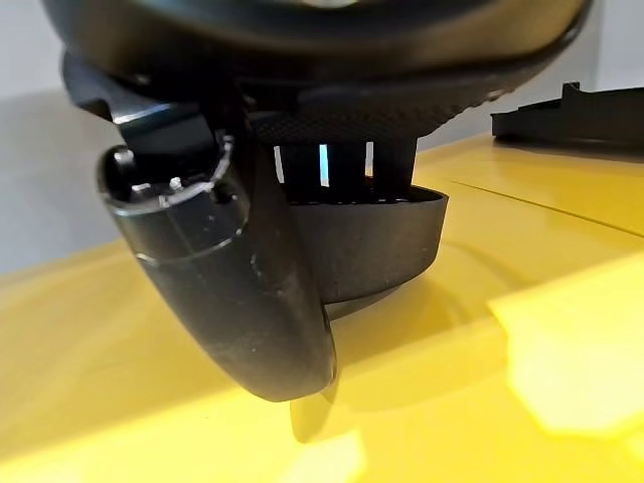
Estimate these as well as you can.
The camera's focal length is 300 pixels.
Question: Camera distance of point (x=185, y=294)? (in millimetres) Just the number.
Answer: 61

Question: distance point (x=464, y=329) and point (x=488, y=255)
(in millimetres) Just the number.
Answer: 53

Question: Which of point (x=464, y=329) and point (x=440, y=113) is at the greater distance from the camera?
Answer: point (x=464, y=329)

